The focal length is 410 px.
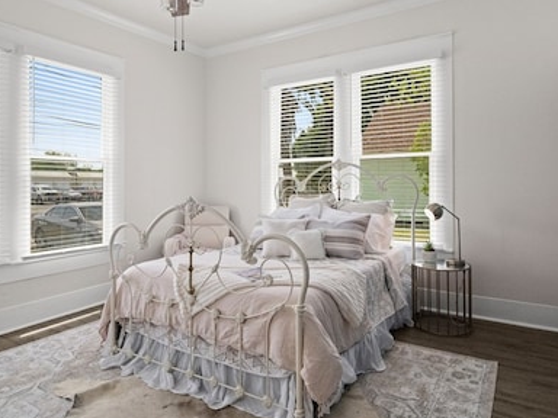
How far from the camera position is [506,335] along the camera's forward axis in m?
3.43

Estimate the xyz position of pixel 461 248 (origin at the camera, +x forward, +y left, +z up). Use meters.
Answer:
(3.93, -1.72, -0.37)

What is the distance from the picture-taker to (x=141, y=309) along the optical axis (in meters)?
2.74

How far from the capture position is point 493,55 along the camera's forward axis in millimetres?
3729

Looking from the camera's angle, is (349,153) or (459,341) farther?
(349,153)

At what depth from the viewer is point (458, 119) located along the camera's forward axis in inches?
154

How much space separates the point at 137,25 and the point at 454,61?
11.2 feet

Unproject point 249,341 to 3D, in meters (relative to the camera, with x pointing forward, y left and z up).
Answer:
(2.27, 0.17, -0.73)

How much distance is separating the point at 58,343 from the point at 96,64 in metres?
2.76

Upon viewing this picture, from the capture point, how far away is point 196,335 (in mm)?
2475

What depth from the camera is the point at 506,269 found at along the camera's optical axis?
3.75 meters

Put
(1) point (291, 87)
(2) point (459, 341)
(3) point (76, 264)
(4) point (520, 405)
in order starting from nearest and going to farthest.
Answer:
(4) point (520, 405) < (2) point (459, 341) < (3) point (76, 264) < (1) point (291, 87)

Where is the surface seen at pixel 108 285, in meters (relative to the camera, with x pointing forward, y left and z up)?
(4.46, 1.86, -0.82)

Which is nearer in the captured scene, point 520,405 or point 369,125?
point 520,405

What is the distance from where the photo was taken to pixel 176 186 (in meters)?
5.22

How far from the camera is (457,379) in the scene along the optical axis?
2682 millimetres

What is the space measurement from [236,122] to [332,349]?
3.78 m

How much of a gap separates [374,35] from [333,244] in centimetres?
237

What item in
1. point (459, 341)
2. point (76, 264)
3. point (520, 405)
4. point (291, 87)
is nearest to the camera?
point (520, 405)

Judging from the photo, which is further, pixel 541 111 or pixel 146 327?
pixel 541 111

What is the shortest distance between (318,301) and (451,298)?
2175 millimetres

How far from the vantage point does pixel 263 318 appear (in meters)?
2.25

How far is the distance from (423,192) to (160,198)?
9.92ft
